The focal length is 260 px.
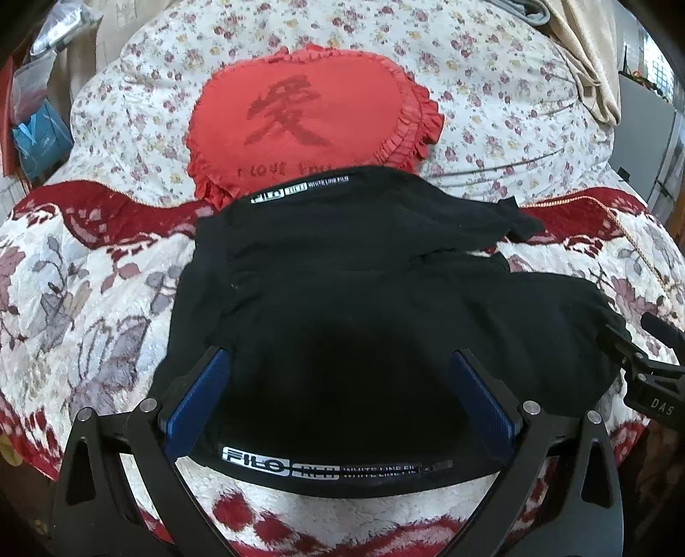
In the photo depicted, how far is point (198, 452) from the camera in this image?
5.23 inches

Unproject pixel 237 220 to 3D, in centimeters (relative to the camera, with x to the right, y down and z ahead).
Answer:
(-12.4, -7.3, 29.8)

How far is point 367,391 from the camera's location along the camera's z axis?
17.2 cm

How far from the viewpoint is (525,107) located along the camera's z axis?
0.423 m

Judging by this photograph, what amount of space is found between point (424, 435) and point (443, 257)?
172 millimetres

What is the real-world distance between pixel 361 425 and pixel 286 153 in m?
0.327

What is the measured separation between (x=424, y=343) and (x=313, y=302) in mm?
96

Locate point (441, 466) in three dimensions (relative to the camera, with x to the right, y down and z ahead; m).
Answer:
(0.070, 0.127, 0.136)

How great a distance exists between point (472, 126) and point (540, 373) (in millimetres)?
480

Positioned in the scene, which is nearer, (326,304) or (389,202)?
(326,304)

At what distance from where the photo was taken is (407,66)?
1.266 feet

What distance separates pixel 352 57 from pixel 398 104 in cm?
11.3

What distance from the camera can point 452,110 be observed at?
423 millimetres

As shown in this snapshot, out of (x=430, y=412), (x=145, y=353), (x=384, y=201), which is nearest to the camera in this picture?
(x=430, y=412)

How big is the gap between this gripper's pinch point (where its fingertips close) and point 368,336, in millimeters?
74

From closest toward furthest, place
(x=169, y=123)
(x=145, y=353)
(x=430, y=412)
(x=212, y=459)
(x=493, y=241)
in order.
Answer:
1. (x=212, y=459)
2. (x=430, y=412)
3. (x=145, y=353)
4. (x=493, y=241)
5. (x=169, y=123)

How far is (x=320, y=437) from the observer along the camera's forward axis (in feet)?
0.493

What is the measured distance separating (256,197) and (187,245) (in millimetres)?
112

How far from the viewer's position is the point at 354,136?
32.7cm

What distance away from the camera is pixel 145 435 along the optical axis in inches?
1.97

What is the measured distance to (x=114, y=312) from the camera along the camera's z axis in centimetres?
21.1

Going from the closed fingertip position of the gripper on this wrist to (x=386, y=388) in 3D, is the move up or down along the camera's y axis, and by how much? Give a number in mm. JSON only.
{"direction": "down", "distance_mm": 42}

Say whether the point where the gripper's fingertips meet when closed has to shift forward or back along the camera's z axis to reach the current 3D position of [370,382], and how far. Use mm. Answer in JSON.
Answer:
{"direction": "forward", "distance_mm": 46}

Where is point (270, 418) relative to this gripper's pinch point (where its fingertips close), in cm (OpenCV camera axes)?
(-4.6, 5.8, 2.5)

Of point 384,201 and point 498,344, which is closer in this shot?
point 498,344

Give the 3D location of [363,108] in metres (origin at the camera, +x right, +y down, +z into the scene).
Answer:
(0.035, -0.247, 0.320)

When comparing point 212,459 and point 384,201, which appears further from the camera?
point 384,201
